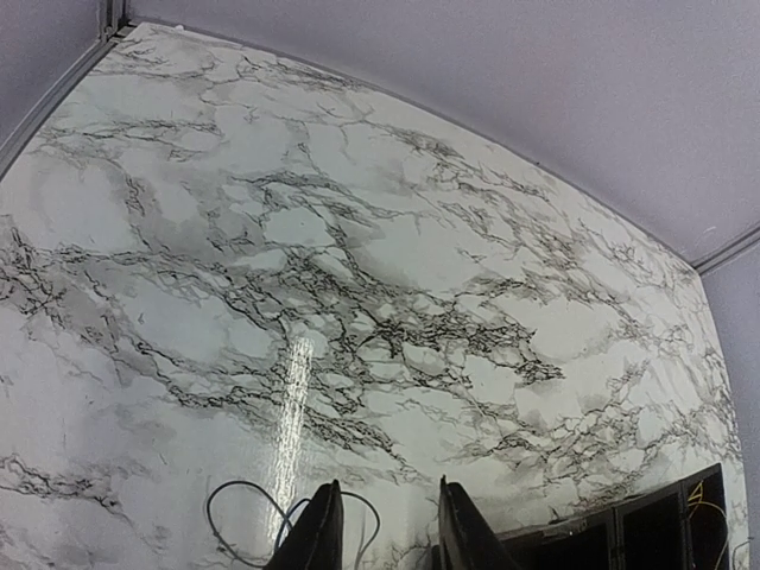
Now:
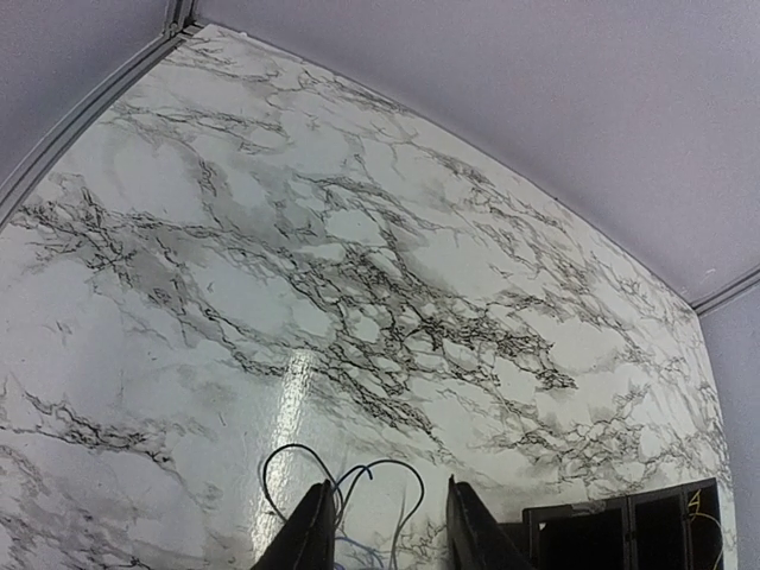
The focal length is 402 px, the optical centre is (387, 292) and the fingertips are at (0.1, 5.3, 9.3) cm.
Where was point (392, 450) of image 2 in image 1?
[347, 474]
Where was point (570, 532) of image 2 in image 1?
[552, 553]
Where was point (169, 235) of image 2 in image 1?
[97, 267]
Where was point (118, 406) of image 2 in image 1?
[62, 454]
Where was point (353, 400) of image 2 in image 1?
[300, 425]
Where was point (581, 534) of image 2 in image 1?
[565, 552]
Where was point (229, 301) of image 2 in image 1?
[162, 330]
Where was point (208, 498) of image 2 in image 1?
[157, 538]
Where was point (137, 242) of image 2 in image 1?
[66, 279]
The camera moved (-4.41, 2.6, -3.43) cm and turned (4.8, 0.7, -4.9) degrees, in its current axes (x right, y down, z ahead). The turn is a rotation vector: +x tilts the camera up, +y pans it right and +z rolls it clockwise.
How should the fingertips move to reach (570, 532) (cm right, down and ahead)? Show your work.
Same point in image 1: (552, 553)
Lens distortion: too large to triangulate
Depth ≈ 21.1 cm
Right of the camera ≈ 11.9 cm
Down from the camera ≈ 15.6 cm
Offset = (right, down, depth) − fingertips = (11.9, 15.6, 21.1) − (0.1, 5.3, 9.3) = (11.8, 10.3, 11.8) cm
Between the fingers? no
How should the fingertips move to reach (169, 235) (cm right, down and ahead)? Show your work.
Same point in image 1: (97, 267)
Lens distortion: too large to triangulate
Depth ≈ 26.4 cm
Right of the camera ≈ -16.1 cm
Down from the camera ≈ -4.2 cm
Offset = (right, down, depth) − fingertips = (-16.1, -4.2, 26.4) − (0.1, 5.3, 9.3) = (-16.2, -9.5, 17.1) cm
Between the fingers? no
